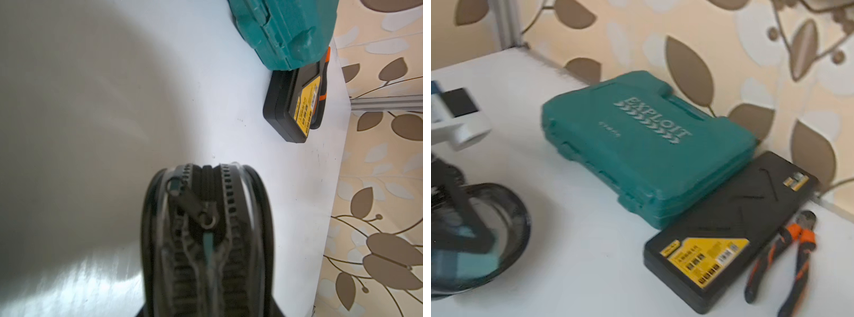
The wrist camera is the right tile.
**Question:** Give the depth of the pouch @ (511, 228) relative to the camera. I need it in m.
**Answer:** 0.388 m

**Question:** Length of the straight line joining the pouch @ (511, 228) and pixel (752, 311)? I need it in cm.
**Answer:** 24.6 cm

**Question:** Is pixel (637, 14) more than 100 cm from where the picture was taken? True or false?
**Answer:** false

